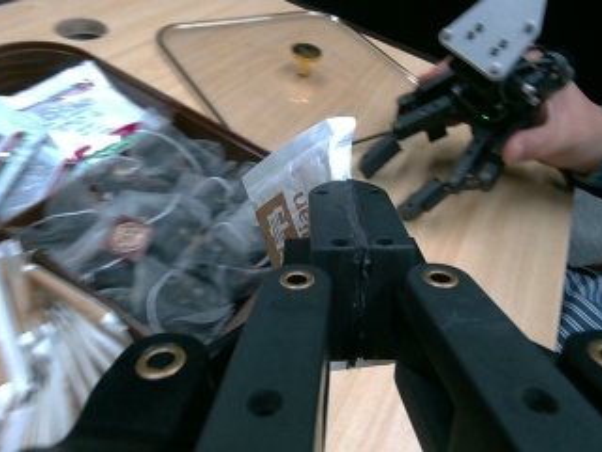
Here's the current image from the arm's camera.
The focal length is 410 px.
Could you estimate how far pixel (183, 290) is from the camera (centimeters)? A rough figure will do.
19 centimeters.
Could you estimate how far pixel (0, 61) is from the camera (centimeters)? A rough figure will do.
28 centimeters.
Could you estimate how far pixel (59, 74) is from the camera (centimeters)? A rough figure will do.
30 centimeters.
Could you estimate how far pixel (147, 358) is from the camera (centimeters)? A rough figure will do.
6 centimeters.
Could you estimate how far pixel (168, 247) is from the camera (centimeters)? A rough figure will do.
21 centimeters.
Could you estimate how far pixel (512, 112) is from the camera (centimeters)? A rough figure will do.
29 centimeters.
